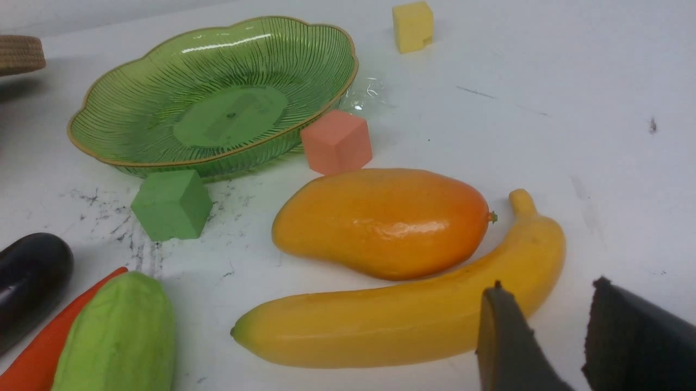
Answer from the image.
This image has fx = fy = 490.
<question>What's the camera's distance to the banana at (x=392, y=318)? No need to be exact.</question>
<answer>23 cm</answer>
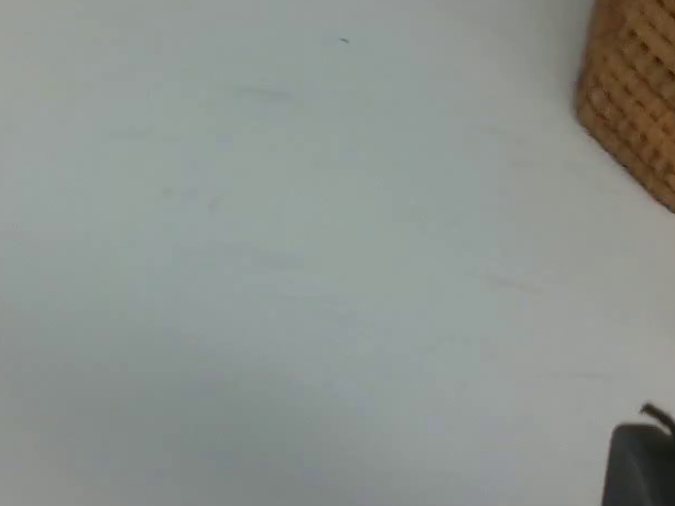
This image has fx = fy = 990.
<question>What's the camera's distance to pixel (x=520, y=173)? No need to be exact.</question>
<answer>32 cm</answer>
